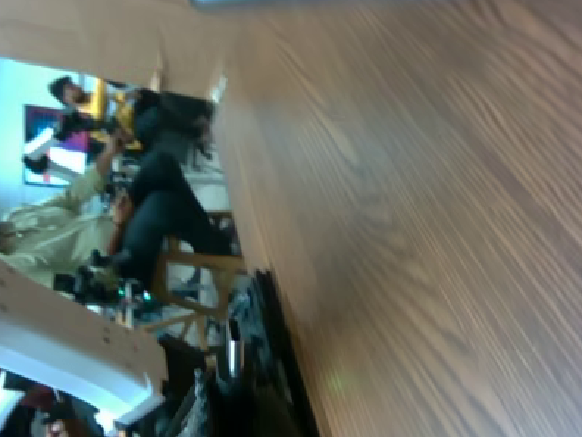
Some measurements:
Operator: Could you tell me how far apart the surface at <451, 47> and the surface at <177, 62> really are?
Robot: ~59.0 centimetres
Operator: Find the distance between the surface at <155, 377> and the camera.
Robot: ~37.5 centimetres
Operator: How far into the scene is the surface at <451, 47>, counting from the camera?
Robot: ~33.8 centimetres
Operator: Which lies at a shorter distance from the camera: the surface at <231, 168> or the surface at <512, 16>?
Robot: the surface at <512, 16>
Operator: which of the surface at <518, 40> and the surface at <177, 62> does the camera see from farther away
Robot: the surface at <177, 62>
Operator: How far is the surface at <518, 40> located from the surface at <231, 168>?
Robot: ~53.1 centimetres
